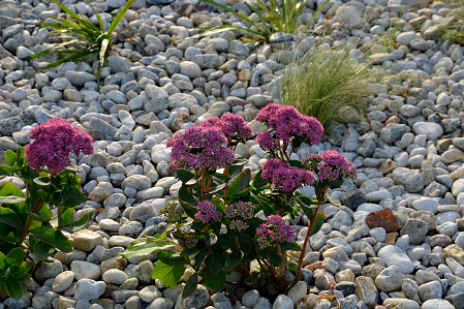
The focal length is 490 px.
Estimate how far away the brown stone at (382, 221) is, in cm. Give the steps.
Edges: (364, 220), (398, 220)
True size: about 17.4 cm
Size in pixels = 398 - 364 = 34 px
Distance from the camera = focal length * true size / size in pixels = 490 * 17.4 / 34 = 250.8 cm
